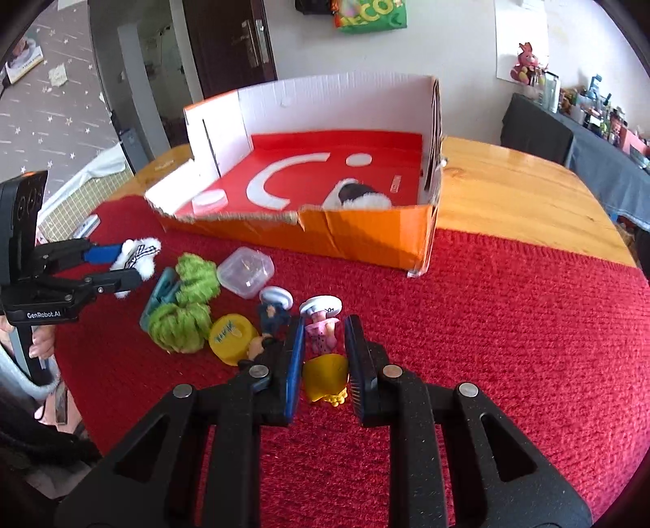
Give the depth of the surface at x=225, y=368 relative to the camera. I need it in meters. roughly 0.113m
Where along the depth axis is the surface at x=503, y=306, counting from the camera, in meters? roughly 0.114m
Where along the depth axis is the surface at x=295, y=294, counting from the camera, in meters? roughly 0.141m
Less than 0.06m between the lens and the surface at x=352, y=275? no
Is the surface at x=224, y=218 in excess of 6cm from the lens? yes
